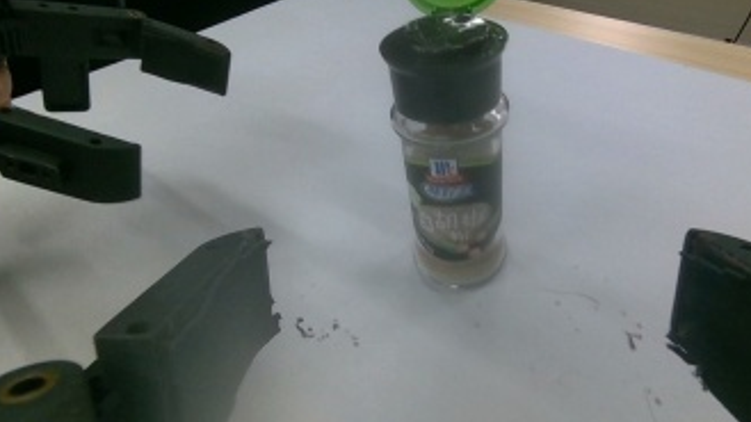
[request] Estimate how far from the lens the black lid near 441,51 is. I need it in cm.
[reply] 14.9 cm.
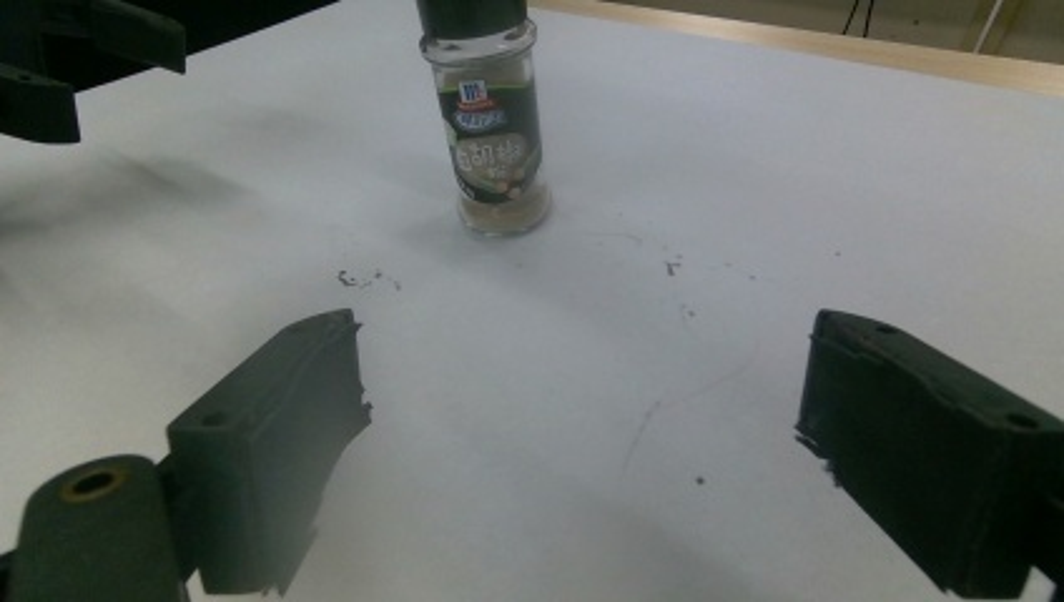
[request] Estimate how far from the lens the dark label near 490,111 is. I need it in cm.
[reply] 19.6 cm.
